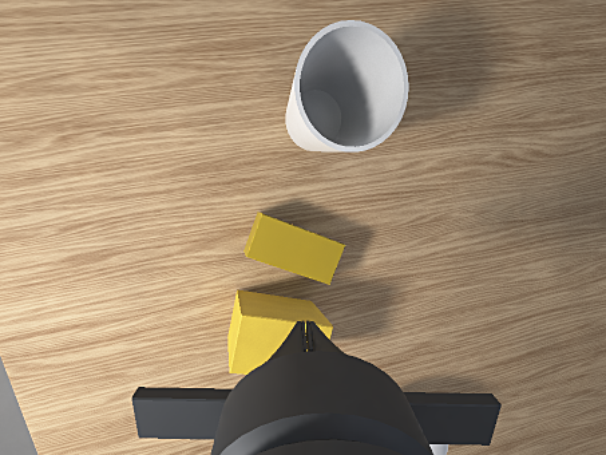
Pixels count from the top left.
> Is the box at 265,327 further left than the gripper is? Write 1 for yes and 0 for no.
1
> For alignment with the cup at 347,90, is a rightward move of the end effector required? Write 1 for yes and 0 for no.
1
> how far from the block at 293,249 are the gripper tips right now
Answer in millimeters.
96 millimeters in a straight line.
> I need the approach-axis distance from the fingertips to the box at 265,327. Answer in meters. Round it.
Around 0.05 meters forward.
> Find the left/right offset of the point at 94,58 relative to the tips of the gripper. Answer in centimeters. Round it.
15 centimeters to the left.
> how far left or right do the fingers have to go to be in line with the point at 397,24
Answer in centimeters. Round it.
Roughly 8 centimeters to the right for the point at 397,24.
